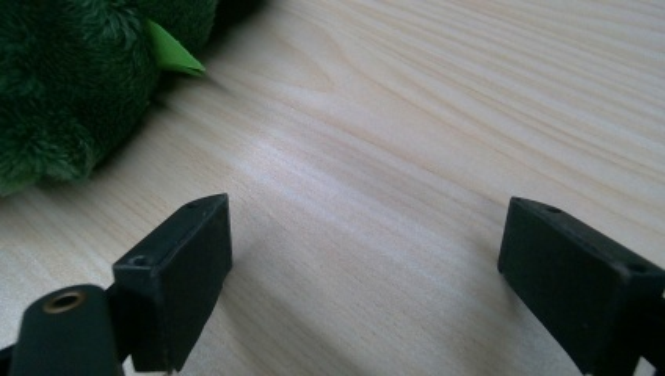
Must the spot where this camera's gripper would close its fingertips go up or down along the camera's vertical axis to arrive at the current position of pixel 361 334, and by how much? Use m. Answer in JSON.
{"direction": "down", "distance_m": 0.034}

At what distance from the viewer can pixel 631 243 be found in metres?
0.106

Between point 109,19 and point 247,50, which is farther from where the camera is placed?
point 247,50

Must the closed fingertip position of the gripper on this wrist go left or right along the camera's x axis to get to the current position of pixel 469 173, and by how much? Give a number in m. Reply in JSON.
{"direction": "right", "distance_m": 0.039}

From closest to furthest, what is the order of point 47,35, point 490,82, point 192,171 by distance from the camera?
point 47,35 → point 192,171 → point 490,82

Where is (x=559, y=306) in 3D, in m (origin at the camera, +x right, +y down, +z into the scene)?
(0.047, 0.025, 0.070)

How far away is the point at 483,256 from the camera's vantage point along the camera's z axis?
0.342 feet

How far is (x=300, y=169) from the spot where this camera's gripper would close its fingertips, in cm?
2.4

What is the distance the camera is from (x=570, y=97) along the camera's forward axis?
0.445 ft

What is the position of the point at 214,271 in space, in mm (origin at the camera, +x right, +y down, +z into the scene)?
(-27, 19, 77)

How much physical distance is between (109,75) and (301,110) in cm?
6.4

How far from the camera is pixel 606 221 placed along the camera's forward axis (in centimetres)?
11.0

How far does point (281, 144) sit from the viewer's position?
0.124m

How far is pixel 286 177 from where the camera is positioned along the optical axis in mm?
117

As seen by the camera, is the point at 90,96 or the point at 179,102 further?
the point at 179,102

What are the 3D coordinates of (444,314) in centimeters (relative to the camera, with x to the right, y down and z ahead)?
(3.2, 3.6, 9.6)

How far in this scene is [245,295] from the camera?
0.099m

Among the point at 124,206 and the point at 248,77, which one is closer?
the point at 124,206

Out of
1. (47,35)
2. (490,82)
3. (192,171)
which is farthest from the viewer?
(490,82)

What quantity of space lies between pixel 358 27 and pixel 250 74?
55 mm

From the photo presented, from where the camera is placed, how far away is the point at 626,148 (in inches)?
4.86

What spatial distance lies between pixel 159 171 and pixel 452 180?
10.2 centimetres

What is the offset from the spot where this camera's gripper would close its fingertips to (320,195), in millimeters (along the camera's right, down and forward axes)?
(-13, -4, 2)

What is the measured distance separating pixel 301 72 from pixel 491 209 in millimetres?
90

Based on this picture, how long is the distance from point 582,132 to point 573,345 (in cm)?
9.2

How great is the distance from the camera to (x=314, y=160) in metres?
0.121

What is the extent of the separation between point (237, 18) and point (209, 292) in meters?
0.135
